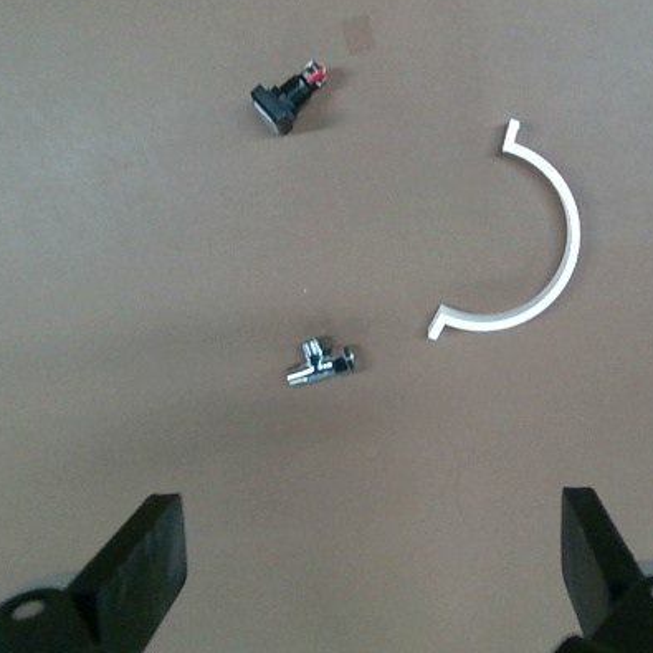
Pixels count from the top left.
How big is the sideways gap from the hand to the white curved strip located at (453, 318), and which way? Measure in cm.
Right by 4.1 centimetres.
how much further forward from the gripper tips to the white curved strip located at (453, 318)
Measure in cm.
38.1 centimetres.
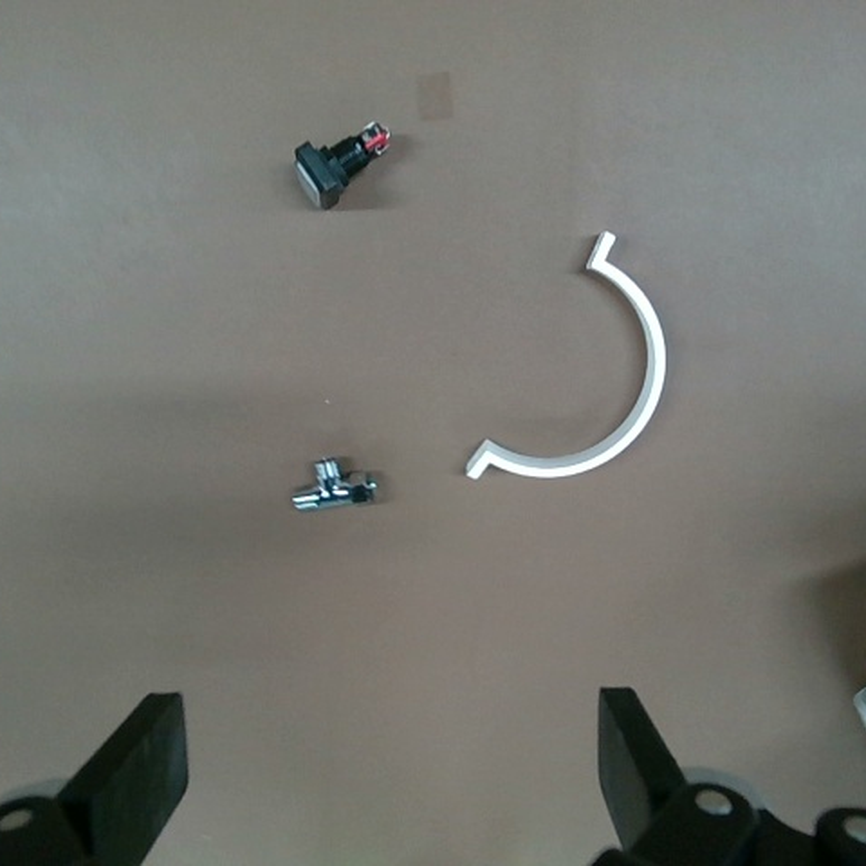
How big is the sideways gap from the hand to the white curved strip located at (493, 455), and which way? Measure in cm.
Right by 4.8 centimetres.
how much further forward from the gripper tips to the white curved strip located at (493, 455)
Measure in cm.
34.5 centimetres.
